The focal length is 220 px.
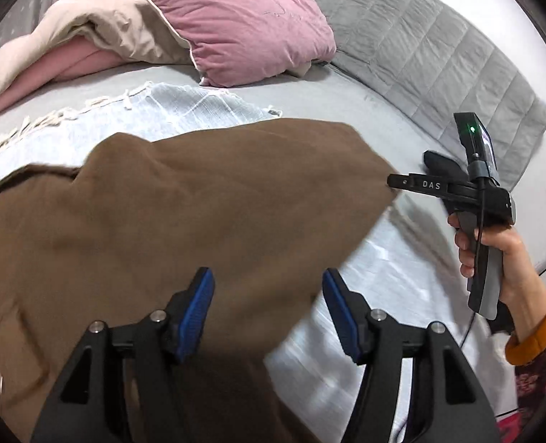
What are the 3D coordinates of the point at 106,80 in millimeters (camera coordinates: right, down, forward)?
(-319, -273, 266)

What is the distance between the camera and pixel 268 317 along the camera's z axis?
123 millimetres

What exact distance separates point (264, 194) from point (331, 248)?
0.071 m

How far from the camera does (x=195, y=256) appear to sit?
0.126 m

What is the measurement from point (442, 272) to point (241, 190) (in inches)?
10.92

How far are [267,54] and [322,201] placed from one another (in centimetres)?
38.7

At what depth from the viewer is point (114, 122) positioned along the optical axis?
197mm

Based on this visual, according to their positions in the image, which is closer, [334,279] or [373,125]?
[334,279]

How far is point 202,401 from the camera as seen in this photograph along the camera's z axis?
0.079 meters

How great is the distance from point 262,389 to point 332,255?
0.377ft

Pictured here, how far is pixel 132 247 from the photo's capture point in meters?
0.112

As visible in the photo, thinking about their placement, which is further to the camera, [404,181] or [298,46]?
[298,46]

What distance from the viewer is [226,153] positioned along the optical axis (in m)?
0.187

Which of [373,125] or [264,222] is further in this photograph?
[373,125]

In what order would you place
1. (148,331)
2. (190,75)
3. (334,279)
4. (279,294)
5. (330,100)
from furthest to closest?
(330,100) > (190,75) > (279,294) > (334,279) > (148,331)

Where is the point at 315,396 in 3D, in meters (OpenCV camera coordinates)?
(0.027, 0.109, 0.104)

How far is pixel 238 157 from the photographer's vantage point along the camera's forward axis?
18.9 centimetres

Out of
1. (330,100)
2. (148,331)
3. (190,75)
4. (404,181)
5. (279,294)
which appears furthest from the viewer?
(330,100)

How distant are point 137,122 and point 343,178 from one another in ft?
0.829

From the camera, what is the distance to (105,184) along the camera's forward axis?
0.116m

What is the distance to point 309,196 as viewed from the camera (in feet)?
0.650

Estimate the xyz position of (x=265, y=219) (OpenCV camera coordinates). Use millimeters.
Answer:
(-6, -2, 164)

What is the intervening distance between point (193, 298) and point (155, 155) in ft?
0.437
